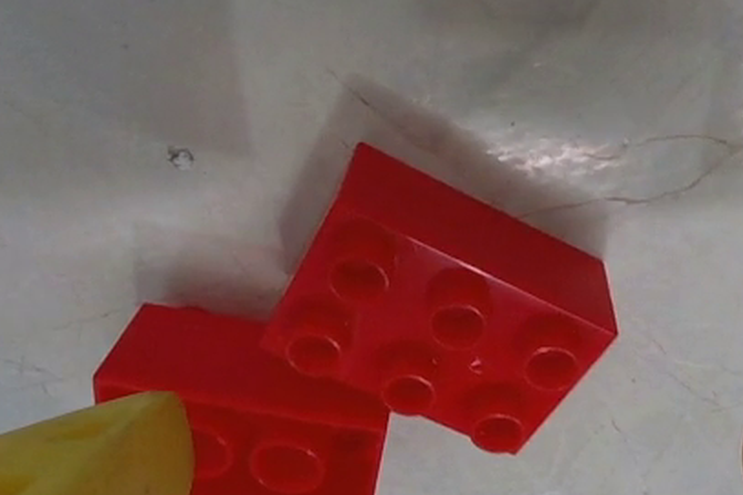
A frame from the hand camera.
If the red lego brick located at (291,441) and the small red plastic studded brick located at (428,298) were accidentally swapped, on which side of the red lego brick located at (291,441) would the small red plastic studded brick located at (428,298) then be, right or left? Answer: left
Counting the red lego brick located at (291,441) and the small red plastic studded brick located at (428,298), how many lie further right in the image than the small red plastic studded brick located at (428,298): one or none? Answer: none
